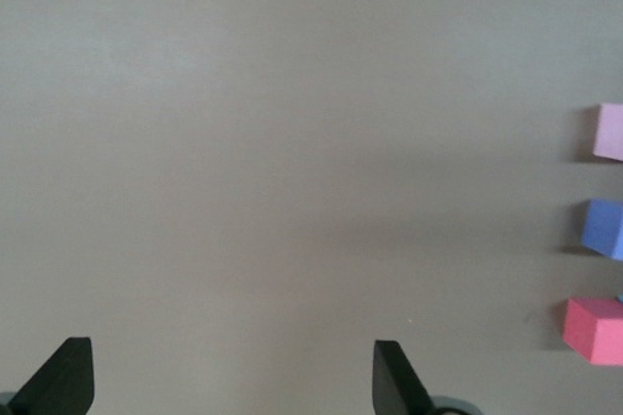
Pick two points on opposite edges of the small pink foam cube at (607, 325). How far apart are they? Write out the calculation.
True size ≈ 8.3 cm
Edge pixels: (604, 363), (610, 299)
Size in the image = √((610 − 604)² + (363 − 299)²) = 64 px
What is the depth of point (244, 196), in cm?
60.9
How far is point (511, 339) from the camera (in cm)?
63.6
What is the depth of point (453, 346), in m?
0.641
